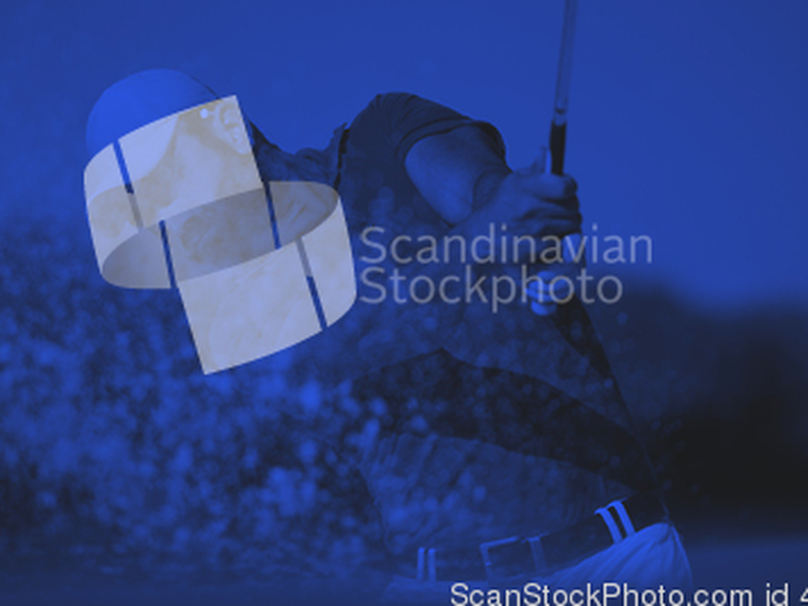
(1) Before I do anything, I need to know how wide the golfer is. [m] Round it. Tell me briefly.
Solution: The physical width of the golfer comes out to 0.4 m.
